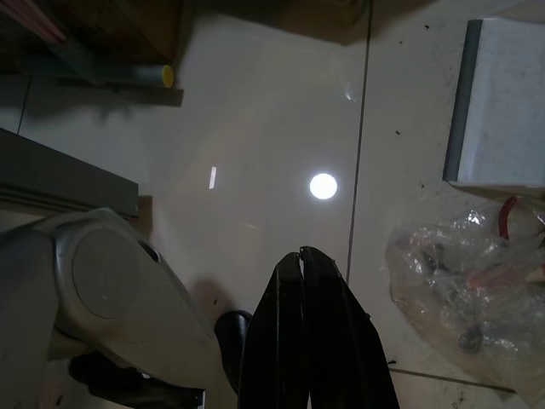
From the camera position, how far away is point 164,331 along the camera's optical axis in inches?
10.42

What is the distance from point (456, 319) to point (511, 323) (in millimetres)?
54

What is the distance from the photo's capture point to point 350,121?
1.775ft

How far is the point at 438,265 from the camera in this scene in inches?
16.97

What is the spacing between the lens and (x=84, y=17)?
1.368ft

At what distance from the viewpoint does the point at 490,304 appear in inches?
15.42

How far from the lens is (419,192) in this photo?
1.584 ft

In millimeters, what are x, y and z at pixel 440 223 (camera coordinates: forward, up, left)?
(457, -32, -224)

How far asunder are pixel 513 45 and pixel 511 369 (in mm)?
423

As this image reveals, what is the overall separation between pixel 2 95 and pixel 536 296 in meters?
0.894

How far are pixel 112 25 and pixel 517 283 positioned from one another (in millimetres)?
583

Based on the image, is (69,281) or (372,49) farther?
(372,49)

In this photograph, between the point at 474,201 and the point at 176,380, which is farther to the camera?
the point at 474,201

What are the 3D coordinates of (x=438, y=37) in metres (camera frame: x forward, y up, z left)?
(0.520, 0.247, -0.252)

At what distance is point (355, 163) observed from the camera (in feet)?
1.735

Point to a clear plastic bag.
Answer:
(473, 290)

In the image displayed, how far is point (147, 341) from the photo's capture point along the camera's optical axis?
25.2 cm

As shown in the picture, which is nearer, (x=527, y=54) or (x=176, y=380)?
(x=176, y=380)
